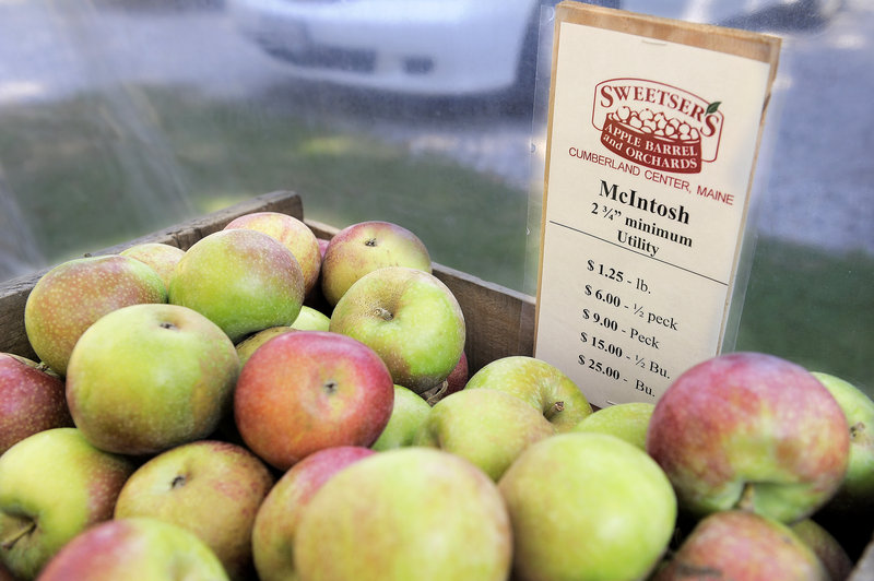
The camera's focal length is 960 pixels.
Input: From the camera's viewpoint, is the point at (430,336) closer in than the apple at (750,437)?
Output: no
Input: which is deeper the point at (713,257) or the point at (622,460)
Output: point at (713,257)
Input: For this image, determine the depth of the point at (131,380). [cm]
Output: 40.6
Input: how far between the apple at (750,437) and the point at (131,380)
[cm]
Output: 25.0
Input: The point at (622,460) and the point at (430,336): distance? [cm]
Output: 18.1
